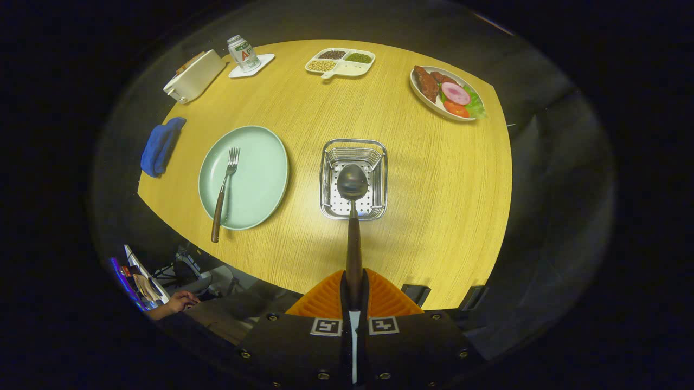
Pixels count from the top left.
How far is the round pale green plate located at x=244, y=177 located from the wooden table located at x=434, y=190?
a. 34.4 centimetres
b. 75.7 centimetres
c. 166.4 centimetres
a.
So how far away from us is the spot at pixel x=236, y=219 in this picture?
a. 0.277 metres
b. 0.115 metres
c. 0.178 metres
a.
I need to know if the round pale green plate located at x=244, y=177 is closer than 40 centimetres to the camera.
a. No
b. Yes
b.
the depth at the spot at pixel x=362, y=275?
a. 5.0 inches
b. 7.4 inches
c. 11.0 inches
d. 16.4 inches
a.
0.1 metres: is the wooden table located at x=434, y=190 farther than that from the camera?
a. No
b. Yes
b.
